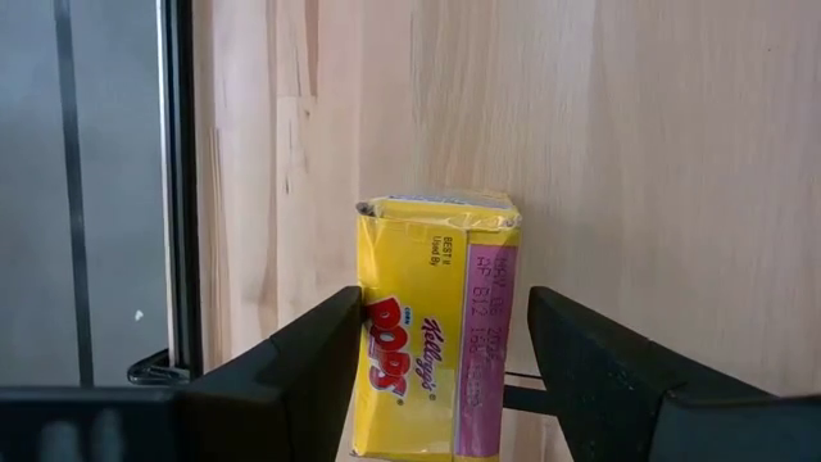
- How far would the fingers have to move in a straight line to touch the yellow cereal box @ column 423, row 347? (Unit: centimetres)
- 1.3 centimetres
